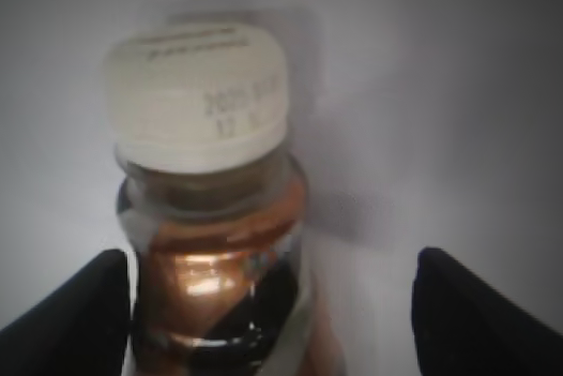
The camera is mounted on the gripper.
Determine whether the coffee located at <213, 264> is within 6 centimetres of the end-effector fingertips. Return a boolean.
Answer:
True
